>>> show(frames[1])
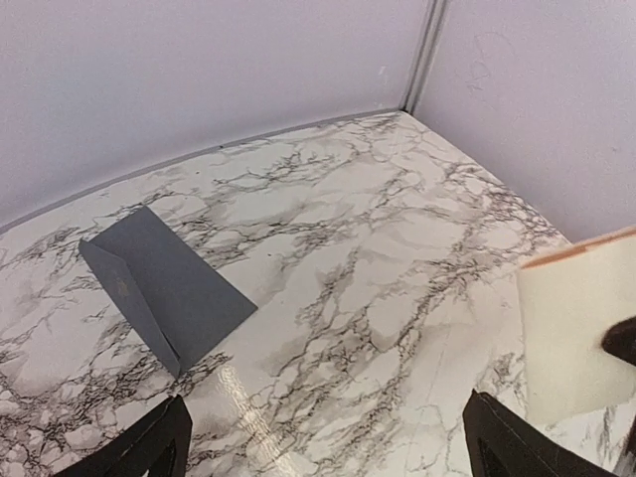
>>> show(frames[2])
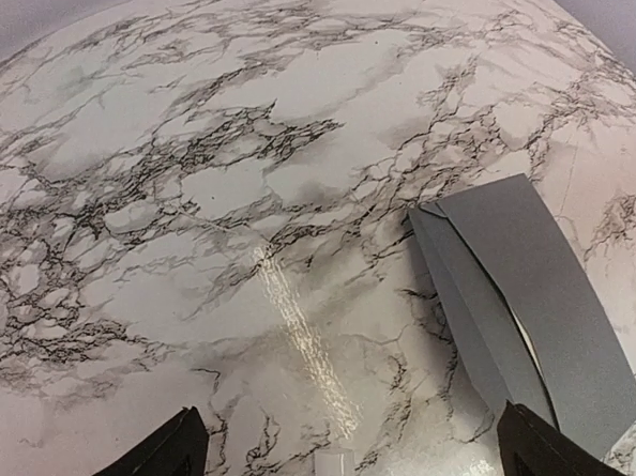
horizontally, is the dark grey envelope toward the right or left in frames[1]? left
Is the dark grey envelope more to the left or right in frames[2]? right
